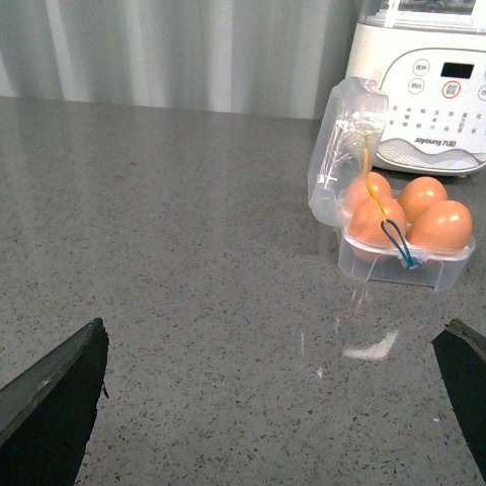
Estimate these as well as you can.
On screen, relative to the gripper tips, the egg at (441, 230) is higher.
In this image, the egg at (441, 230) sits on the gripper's right.
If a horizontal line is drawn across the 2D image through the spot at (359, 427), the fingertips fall above it.
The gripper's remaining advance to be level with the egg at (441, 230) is 191 mm.
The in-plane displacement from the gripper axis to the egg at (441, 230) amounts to 147 mm right and 69 mm down.
